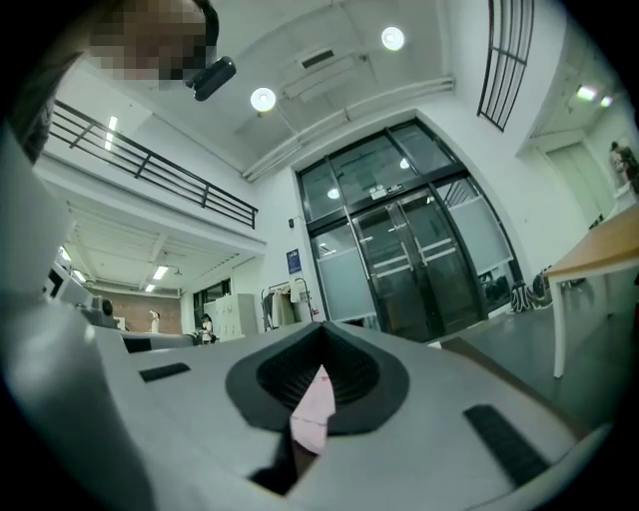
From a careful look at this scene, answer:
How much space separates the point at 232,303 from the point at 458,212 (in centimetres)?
472.7

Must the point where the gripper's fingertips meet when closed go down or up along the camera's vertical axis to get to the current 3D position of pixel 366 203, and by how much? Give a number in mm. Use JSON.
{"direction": "up", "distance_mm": 946}

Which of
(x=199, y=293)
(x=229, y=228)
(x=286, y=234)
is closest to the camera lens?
(x=229, y=228)

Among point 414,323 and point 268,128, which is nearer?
point 414,323

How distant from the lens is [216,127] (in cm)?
266.2

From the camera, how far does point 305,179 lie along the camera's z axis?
385.5 cm

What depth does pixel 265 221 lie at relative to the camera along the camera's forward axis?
3547mm

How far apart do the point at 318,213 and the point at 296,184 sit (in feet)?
3.39

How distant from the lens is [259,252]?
3158 millimetres

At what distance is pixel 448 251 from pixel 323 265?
88.46 inches

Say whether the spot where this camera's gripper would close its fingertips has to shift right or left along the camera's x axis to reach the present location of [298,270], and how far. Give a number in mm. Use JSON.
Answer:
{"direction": "left", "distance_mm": 435}

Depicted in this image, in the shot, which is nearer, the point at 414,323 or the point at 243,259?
the point at 414,323

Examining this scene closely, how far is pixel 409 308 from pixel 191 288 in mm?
7497

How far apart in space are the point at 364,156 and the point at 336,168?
0.73m

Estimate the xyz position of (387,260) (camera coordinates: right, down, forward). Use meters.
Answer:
(1.126, 0.187, 2.424)

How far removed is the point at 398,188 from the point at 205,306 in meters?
7.06

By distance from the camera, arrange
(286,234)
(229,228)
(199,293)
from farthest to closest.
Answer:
1. (199,293)
2. (286,234)
3. (229,228)

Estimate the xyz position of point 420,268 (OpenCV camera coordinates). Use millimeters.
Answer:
(1600, 307, 2161)

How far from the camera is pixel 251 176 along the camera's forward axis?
384.6 cm

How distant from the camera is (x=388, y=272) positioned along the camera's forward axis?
2.38 m

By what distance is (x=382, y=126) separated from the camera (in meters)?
2.93

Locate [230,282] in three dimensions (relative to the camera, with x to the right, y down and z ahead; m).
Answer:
(-2.850, 1.032, 4.231)

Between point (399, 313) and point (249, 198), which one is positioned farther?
point (249, 198)

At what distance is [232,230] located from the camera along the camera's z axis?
258.4cm

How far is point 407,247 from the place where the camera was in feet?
7.61

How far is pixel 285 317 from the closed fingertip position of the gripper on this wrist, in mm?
2364

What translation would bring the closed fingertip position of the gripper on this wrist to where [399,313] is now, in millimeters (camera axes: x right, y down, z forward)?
(1267, 976, 2049)
